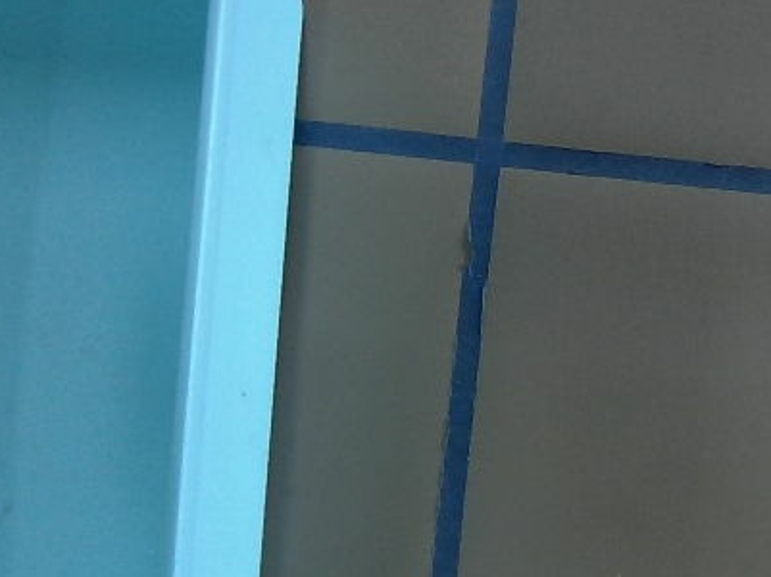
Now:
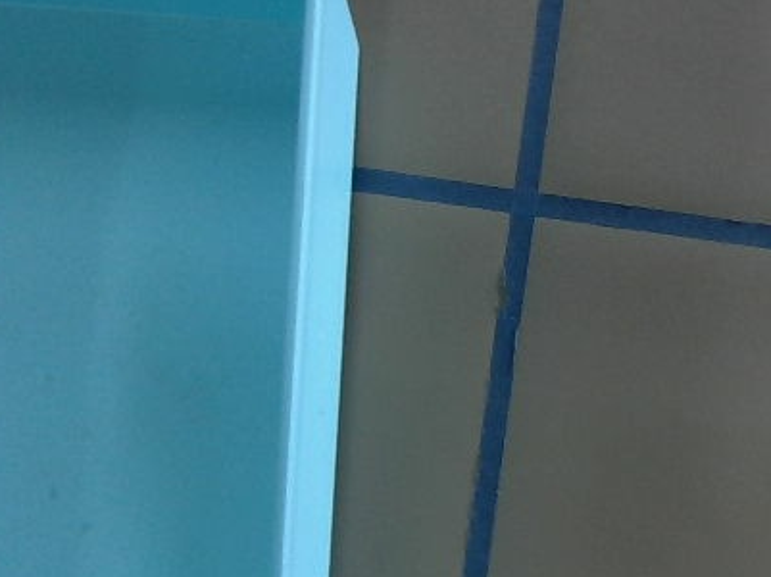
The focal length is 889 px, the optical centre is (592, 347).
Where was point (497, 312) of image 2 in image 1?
[463, 269]
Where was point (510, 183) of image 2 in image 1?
[472, 132]
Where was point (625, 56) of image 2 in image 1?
out of view
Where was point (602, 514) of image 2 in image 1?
[581, 479]
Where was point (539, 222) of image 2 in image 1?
[505, 172]
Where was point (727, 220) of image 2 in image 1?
[706, 163]
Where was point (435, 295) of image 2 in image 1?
[397, 253]
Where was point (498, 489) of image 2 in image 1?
[471, 456]
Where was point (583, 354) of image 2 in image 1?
[556, 311]
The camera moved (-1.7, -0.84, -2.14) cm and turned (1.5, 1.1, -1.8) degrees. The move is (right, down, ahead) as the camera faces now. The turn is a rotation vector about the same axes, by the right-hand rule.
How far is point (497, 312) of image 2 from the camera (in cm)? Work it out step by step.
Same point in image 1: (463, 269)
Lens distortion: small
With the camera's turn undone = (463, 269) rotated by (-1.5, -1.1, 1.8) degrees = (448, 288)
Parallax in x = 448 - 497 = -49 px
Pixels from centre = 448 - 592 = -144 px
Depth = (focal length * move right - pixels from centre * move ahead) / parallax = (889 * (-1.7) - (-144) * (-2.14)) / (-49) = (-1511.3 - 308.16) / (-49) = -1819.46 / (-49) = 37.1 cm
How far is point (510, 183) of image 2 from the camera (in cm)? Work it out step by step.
Same point in image 1: (472, 132)
Lens distortion: small
With the camera's turn undone = (472, 132) rotated by (-1.5, -1.1, 1.8) degrees = (462, 152)
Parallax in x = 462 - 510 = -48 px
Pixels from centre = 462 - 592 = -130 px
Depth = (focal length * move right - pixels from centre * move ahead) / parallax = (889 * (-1.7) - (-130) * (-2.14)) / (-48) = (-1511.3 - 278.2) / (-48) = -1789.5 / (-48) = 37.3 cm
